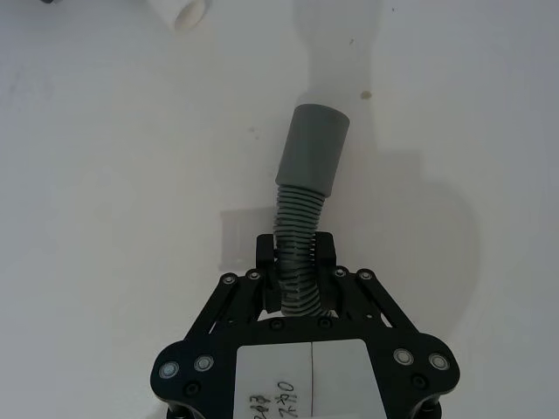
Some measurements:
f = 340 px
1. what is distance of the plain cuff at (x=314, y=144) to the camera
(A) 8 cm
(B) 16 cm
(B)
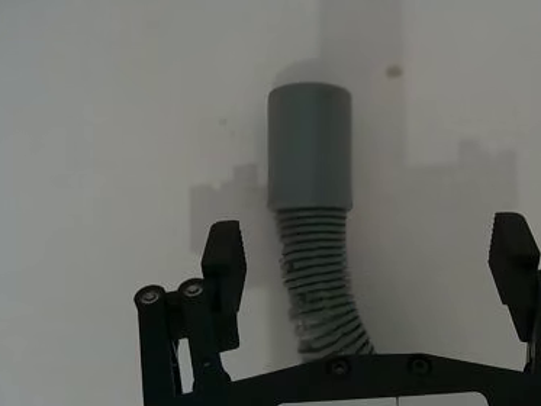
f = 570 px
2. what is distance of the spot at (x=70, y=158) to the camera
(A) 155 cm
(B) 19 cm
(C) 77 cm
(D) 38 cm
(B)
